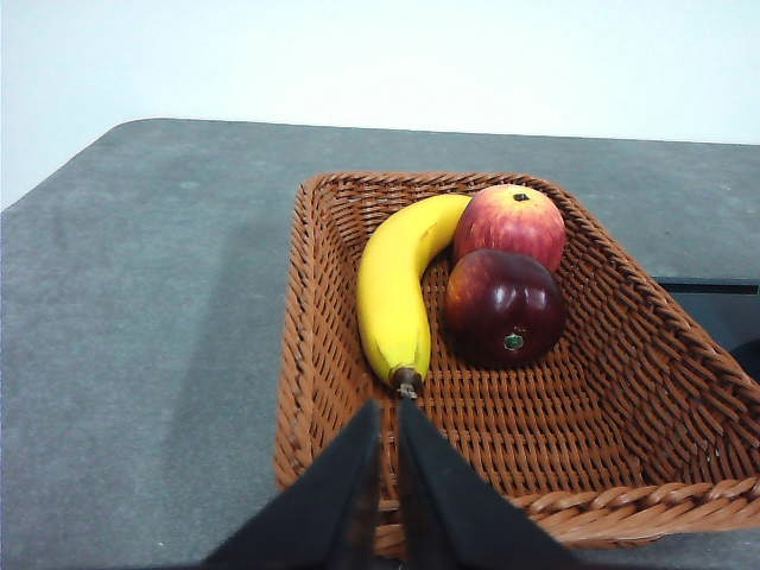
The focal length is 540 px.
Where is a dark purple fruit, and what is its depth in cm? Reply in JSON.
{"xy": [504, 308], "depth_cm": 27.4}
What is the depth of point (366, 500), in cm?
9.6
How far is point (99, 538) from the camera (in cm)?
21.4
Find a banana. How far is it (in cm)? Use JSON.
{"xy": [399, 286], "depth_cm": 29.5}
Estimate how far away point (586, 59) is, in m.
0.68
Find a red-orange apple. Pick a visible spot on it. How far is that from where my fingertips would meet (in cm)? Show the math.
Where the fingertips would meet: pixel (393, 415), depth ≈ 12.3 cm
Red-orange apple: pixel (512, 221), depth ≈ 32.3 cm
Forward = object depth - fingertip depth = 32.3 - 12.3 = 20.0 cm
Right of the fingertips ≈ 7.3 cm
Down from the fingertips ≈ -6.8 cm
Straight-line distance = √(forward² + right² + down²) = √(20.0² + 7.3² + (-6.8)²) = 22.4 cm
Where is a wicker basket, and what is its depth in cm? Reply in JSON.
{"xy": [320, 355], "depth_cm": 23.8}
